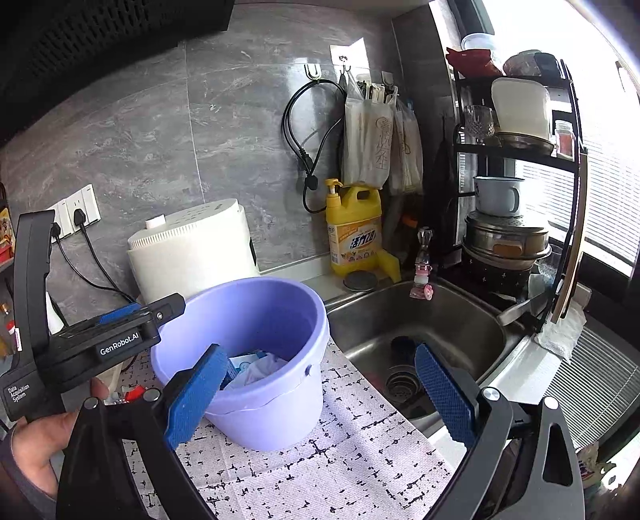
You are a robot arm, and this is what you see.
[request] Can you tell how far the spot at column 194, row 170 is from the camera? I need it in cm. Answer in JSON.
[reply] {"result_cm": 44.9}
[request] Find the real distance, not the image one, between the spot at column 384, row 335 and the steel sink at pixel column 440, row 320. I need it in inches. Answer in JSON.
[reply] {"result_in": 5.8}
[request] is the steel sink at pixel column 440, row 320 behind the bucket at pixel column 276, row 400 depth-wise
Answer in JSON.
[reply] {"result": true}
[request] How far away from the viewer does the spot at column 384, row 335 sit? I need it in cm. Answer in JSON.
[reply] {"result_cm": 59.7}
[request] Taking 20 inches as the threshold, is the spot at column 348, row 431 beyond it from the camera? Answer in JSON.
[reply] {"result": false}
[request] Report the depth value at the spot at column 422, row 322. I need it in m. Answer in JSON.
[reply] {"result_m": 0.589}
